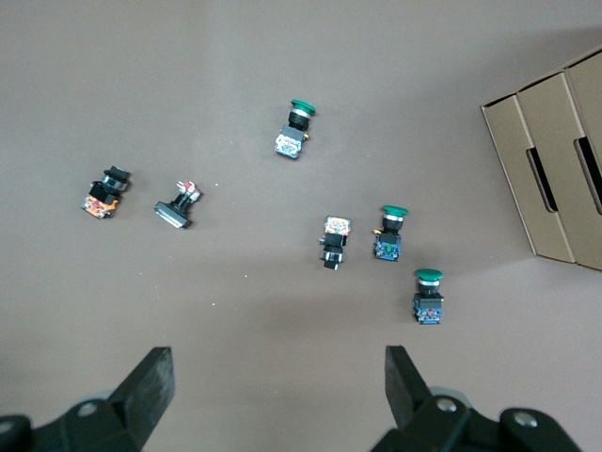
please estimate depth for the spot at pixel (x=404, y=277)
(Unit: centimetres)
It's about 55.2cm away.
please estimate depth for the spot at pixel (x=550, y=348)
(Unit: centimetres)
It's about 55.8cm away.
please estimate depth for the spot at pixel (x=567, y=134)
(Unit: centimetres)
It's about 39.3cm away.
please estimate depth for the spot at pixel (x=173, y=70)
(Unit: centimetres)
It's about 53.0cm away.
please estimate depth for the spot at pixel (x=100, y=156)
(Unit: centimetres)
It's about 54.3cm away.
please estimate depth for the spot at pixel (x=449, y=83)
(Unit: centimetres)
It's about 52.5cm away.
